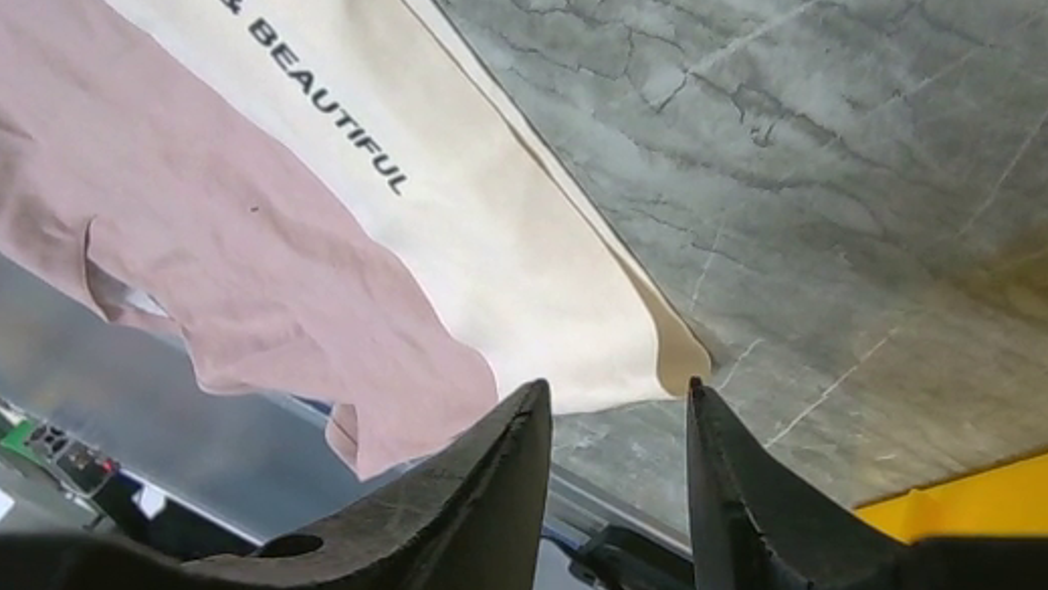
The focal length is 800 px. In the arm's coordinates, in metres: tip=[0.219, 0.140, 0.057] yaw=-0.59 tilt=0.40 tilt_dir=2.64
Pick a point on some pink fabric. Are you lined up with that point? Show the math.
Pink fabric: at (128, 174)
Going straight down, the gripper lands at: (703, 231)
Offset right in the image ≈ -0.200 m
Offset up in the image ≈ -0.051 m, after correcting for the viewing angle (in raw pixels, the point is above the landing spot)
Image right, in the arm's axes = (cos(yaw), sin(yaw)) = (cos(-0.59), sin(-0.59)) = (0.831, -0.556)
Image up, in the arm's axes = (-sin(yaw), cos(yaw)) = (0.556, 0.831)
Move = offset right × image right + offset up × image up = -0.200 × (0.831, -0.556) + (-0.051) × (0.556, 0.831) = (-0.195, 0.069) m
Goal = tip + move = (0.219, 0.140) + (-0.195, 0.069) = (0.024, 0.209) m
Length of the move = √((-0.195)² + 0.069²) = 0.207 m
Lined up (within 0.02 m)? 0.207 ≥ 0.02, so no
